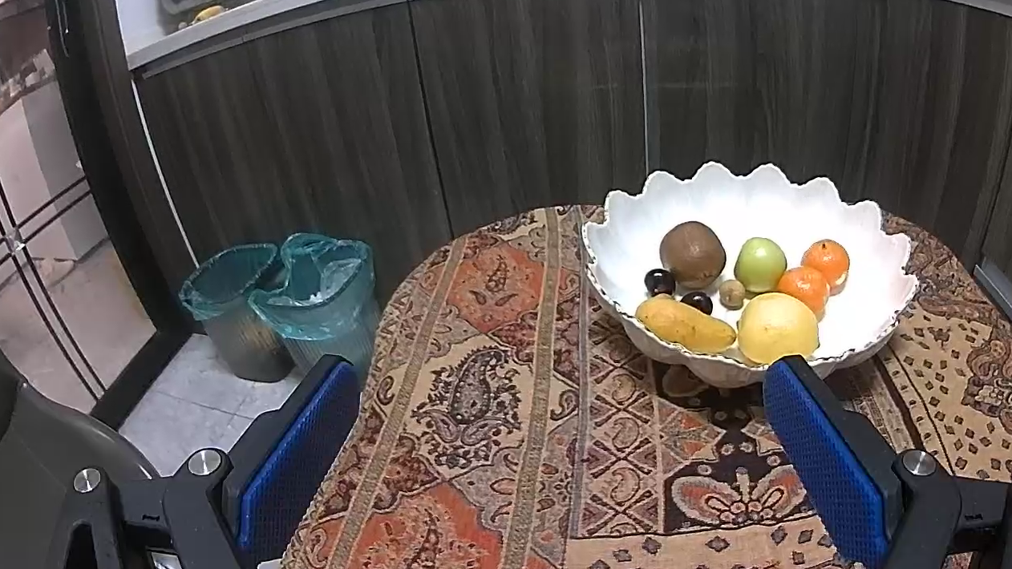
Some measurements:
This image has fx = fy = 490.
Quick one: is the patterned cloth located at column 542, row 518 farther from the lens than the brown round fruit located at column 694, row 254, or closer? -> closer
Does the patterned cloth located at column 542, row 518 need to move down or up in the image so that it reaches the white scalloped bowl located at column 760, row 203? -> up
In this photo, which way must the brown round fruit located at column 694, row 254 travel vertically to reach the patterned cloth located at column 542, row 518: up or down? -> down
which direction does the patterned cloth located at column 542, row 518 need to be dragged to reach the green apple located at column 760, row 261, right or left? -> right
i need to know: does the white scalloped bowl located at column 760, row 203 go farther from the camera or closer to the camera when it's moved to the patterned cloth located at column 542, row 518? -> closer
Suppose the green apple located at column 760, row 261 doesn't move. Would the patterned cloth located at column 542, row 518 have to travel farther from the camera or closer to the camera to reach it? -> farther
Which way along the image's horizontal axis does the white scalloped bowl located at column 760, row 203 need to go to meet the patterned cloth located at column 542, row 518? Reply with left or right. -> left
